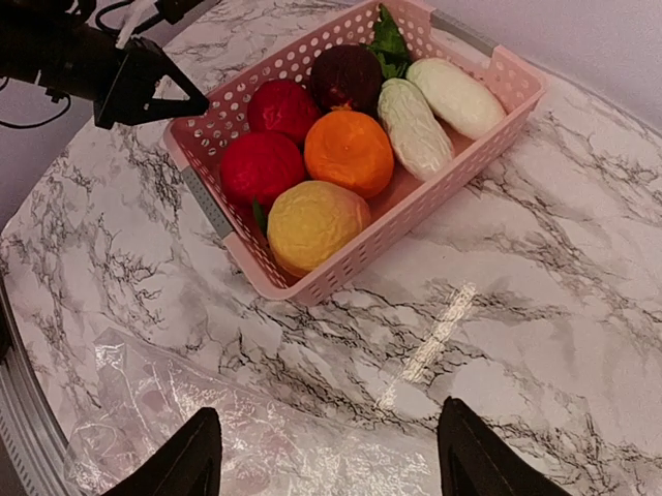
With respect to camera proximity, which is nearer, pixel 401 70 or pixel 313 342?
pixel 313 342

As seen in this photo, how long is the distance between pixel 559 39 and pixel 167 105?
445 mm

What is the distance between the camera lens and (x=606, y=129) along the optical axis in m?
0.299

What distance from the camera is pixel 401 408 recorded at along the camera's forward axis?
0.250 m

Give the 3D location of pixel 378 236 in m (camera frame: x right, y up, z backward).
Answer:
(0.037, 0.006, -0.240)

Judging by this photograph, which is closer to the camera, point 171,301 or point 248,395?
point 248,395

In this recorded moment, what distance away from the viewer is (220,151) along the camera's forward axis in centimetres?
33.3

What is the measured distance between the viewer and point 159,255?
1.182 feet

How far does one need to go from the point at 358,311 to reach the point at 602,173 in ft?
0.944

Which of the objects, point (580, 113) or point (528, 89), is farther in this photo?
point (580, 113)

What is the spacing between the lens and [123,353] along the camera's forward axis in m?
0.322

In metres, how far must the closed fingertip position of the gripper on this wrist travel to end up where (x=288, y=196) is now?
0.184

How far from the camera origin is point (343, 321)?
0.946 feet

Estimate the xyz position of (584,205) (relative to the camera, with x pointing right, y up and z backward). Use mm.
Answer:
(250, 38, -276)

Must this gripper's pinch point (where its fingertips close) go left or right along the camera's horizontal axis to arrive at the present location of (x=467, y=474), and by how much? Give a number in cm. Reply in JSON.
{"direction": "right", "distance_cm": 3.9}

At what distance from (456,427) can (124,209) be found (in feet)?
1.444

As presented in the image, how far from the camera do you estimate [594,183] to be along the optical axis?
28.1 centimetres

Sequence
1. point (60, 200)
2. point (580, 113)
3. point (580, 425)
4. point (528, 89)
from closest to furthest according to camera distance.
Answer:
point (580, 425)
point (528, 89)
point (580, 113)
point (60, 200)

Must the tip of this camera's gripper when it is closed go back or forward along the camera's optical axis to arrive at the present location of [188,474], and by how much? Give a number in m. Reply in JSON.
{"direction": "back", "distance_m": 0.019}

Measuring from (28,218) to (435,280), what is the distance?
635 mm

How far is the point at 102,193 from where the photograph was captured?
0.430 metres

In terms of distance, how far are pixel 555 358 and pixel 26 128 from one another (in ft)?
2.729

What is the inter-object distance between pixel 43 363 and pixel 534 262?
1.836ft

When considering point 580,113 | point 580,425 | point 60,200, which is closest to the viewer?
point 580,425

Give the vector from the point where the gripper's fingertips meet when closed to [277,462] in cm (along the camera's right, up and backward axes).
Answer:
(-3.8, -12.5, -15.8)

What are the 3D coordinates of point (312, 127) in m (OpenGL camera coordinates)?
(-0.008, 0.101, -0.294)

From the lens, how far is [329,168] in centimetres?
28.0
